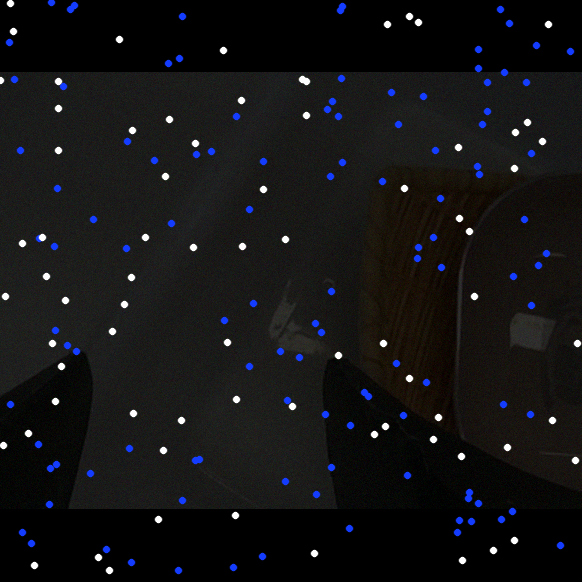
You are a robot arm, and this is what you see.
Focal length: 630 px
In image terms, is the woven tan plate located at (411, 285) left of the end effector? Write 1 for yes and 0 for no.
0
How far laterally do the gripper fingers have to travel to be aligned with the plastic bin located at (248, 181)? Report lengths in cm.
1.2 cm right
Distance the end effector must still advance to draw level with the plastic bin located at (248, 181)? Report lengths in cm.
10.7 cm
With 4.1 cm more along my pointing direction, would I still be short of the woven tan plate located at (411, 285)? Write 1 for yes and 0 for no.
1
